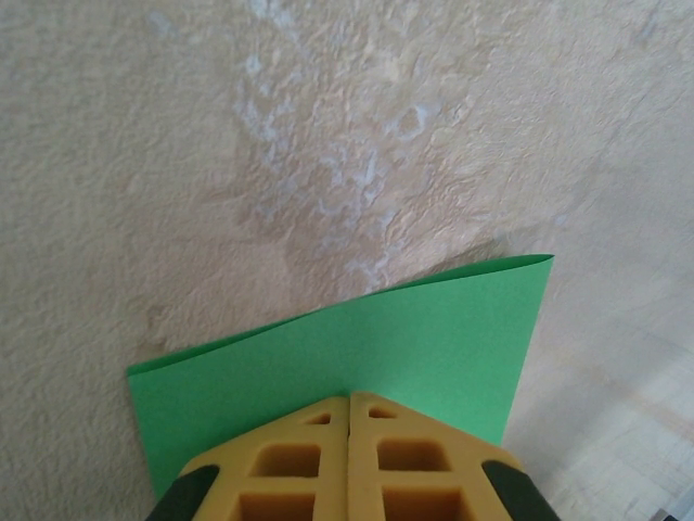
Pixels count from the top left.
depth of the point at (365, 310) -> 8.5 cm.
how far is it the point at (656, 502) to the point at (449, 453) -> 45.3 cm.
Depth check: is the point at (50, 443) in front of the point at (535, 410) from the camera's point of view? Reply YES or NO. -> YES.
